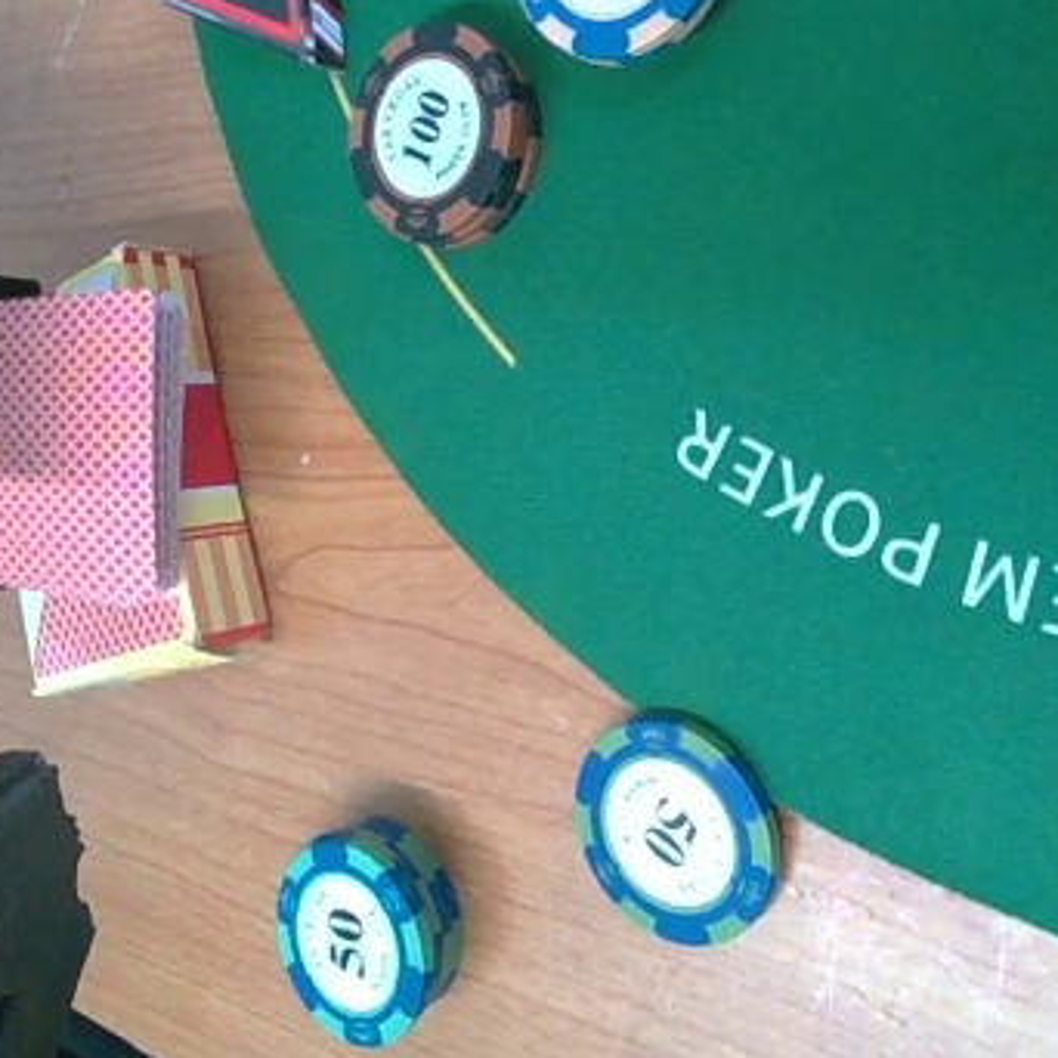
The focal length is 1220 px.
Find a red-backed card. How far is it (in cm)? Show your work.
Location: (32, 409)
Endpoints: (29, 586), (38, 301)
Size in pixels = √((38 − 29)² + (586 − 301)²) = 285 px
Actual size ≈ 6.1 cm
Depth = focal length × actual size / size in pixels = 1220 × 6.1 / 285 = 26.1 cm
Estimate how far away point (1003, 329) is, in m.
0.177
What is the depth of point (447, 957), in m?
0.236
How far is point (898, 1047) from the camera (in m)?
0.190
